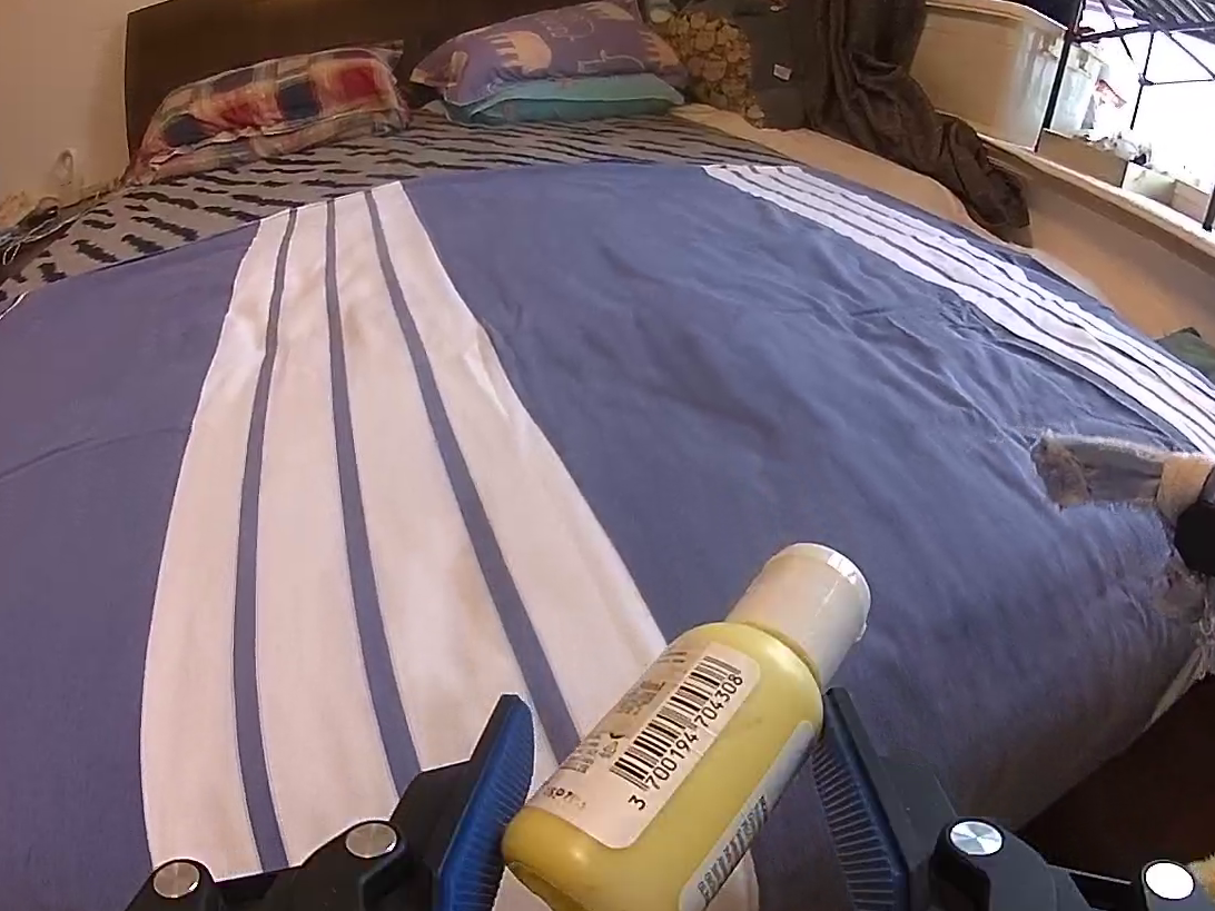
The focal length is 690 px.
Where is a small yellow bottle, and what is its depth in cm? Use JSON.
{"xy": [687, 766], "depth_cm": 9.2}
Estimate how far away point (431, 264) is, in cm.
53.6
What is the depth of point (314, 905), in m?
0.060
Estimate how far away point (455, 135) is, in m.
1.161
